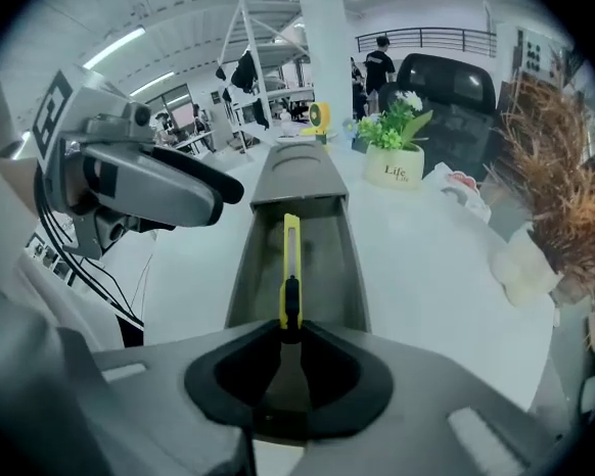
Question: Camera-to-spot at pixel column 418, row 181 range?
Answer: Roughly 26.3 cm

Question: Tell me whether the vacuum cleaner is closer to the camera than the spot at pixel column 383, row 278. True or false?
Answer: No vacuum cleaner in this image

